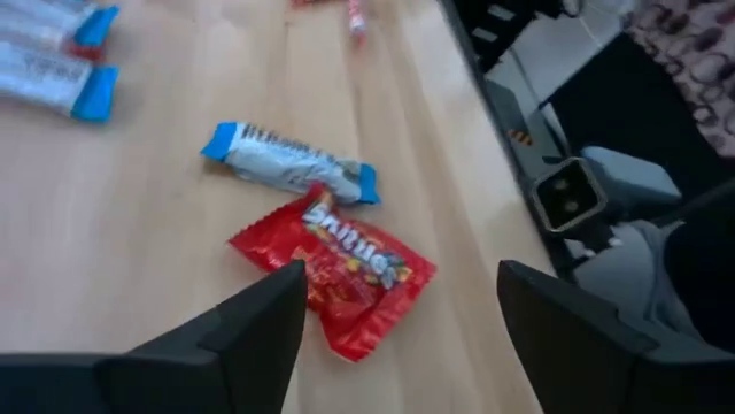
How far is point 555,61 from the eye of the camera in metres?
2.373

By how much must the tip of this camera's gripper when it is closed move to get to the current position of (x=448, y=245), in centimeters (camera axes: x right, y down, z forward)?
(3.8, 0.2, 11.9)

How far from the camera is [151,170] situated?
0.560 ft

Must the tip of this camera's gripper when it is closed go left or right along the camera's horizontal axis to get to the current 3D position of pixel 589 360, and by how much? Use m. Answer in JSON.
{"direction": "right", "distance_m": 0.030}

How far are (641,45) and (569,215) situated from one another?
207.1 centimetres

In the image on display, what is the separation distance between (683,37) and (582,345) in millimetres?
2145

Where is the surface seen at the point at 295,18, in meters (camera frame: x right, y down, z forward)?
(-0.058, -0.148, 0.287)

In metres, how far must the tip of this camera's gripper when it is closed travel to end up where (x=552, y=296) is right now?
0.042

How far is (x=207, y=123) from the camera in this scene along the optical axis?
19.9cm

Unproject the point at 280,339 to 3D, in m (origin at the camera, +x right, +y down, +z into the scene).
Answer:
(-0.020, 0.029, 0.083)

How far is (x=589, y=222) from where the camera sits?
0.803 ft

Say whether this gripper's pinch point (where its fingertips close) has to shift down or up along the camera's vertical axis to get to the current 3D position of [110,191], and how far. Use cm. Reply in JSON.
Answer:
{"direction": "up", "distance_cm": 2.7}

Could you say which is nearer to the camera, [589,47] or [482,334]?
[482,334]

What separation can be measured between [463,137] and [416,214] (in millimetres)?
104

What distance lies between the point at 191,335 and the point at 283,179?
13.6cm

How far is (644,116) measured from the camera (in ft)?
5.526

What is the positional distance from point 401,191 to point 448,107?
0.393 feet

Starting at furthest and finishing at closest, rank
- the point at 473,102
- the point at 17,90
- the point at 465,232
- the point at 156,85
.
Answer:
1. the point at 473,102
2. the point at 465,232
3. the point at 156,85
4. the point at 17,90

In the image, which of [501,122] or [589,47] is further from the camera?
[589,47]

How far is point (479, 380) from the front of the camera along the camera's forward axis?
0.188 metres

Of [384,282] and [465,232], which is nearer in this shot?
[384,282]

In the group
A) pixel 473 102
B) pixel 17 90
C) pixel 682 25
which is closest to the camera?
pixel 17 90

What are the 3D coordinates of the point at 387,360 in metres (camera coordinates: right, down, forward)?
(0.008, 0.070, 0.172)

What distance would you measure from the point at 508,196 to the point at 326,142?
0.146m

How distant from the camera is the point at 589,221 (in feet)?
0.801

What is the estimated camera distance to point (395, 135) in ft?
0.866

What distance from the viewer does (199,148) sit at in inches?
7.41
